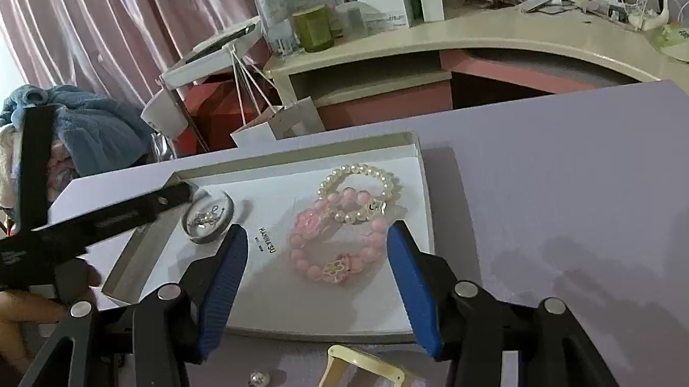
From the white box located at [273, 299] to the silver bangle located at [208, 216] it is 139 millimeters.
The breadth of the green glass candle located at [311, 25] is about 77 millimeters.
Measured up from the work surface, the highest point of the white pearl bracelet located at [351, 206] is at 19 millimeters.
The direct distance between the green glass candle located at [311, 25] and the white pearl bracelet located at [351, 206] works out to 505 millimeters.
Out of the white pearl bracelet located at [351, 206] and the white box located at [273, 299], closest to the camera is the white box.
